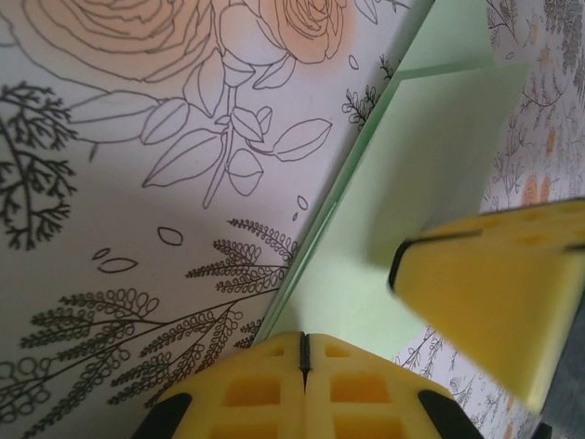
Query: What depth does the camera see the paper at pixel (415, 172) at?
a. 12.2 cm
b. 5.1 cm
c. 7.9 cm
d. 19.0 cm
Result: a
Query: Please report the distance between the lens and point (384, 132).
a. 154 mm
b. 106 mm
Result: b
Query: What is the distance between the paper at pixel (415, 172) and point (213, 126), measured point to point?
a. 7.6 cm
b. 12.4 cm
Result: a
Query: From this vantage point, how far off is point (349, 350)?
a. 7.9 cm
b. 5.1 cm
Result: a
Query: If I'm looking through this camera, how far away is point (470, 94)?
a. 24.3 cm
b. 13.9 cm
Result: b
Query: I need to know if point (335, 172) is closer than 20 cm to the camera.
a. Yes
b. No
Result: a
